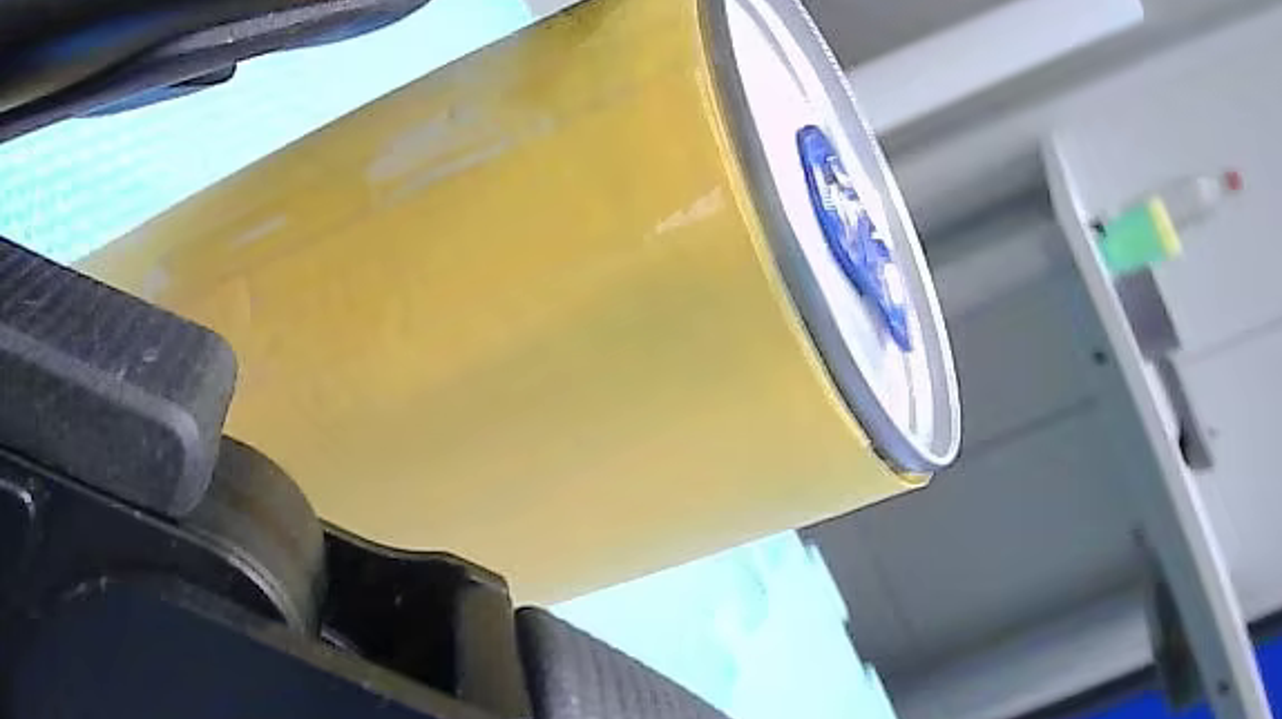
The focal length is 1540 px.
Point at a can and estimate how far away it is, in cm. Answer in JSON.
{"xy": [577, 318], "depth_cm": 11.4}
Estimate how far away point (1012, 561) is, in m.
2.052
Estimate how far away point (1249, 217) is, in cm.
193.9
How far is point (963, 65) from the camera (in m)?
2.137
